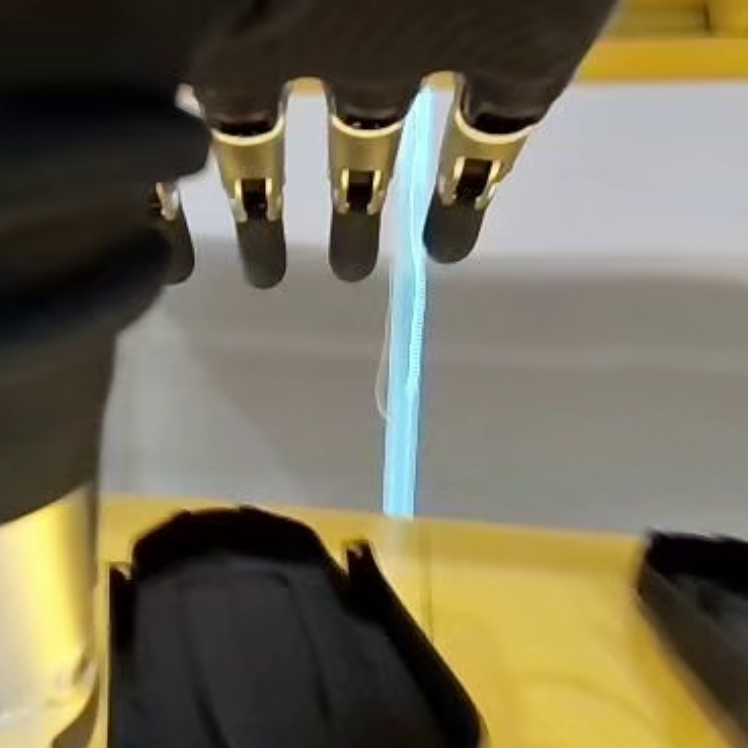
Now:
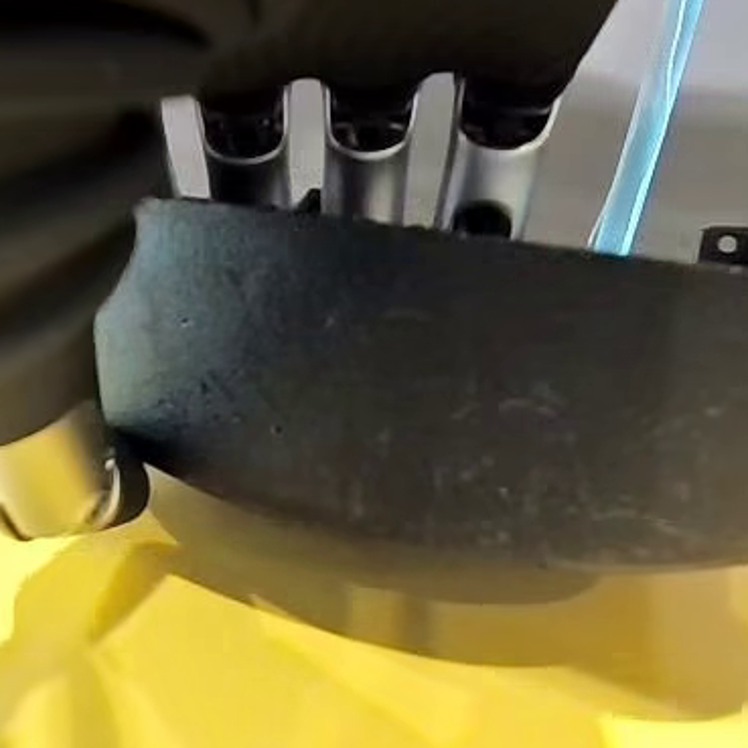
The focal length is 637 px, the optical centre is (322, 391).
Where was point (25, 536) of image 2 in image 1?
on the gripper
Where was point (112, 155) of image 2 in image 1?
on the gripper
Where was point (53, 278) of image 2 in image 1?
on the gripper
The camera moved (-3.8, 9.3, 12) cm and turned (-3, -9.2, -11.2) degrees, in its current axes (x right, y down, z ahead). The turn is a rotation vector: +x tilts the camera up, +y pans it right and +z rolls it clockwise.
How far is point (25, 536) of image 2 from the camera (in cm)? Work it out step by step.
Match in image 1: it moves with the camera, so can't triangulate
Estimated depth ≈ 10.7 cm
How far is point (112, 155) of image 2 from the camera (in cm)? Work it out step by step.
Match in image 1: it moves with the camera, so can't triangulate
Estimated depth ≈ 6.2 cm
